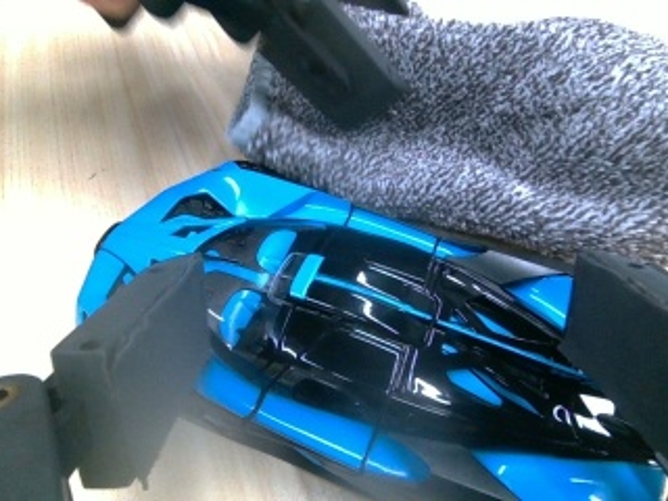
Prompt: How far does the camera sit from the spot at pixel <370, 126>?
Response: 14 centimetres

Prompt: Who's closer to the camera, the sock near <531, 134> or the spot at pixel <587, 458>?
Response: The spot at pixel <587, 458>

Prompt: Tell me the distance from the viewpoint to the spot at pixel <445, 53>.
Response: 12 centimetres

